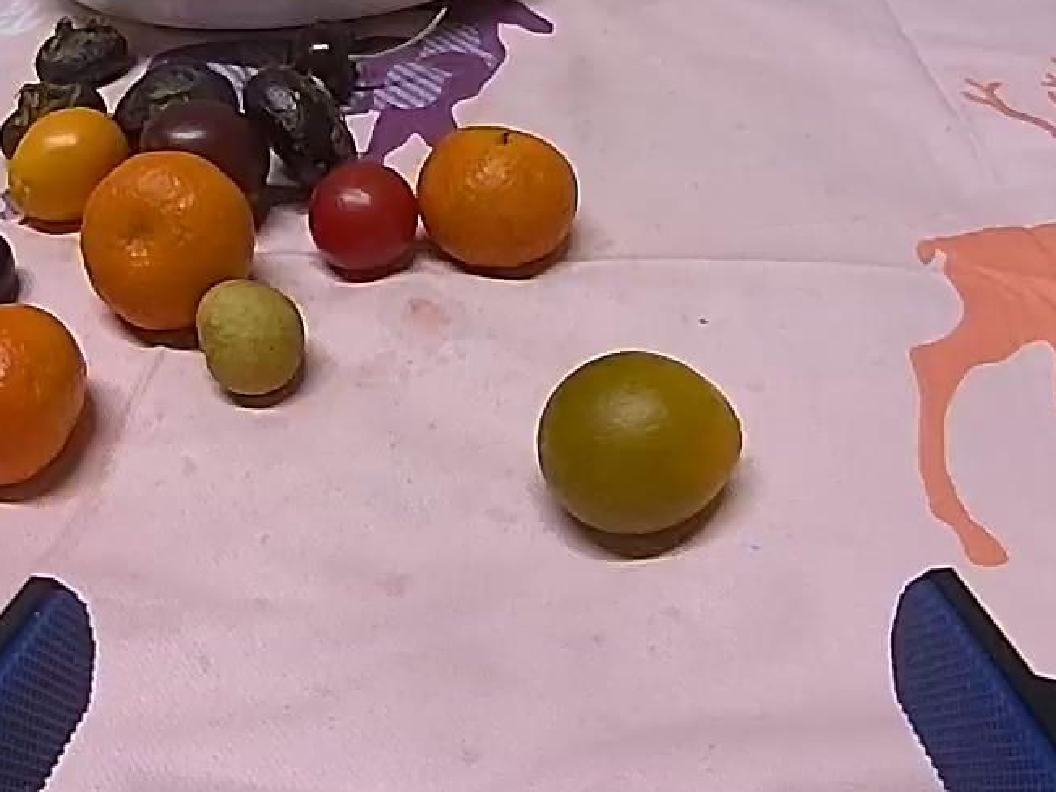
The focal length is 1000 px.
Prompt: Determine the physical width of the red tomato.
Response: 2.9cm

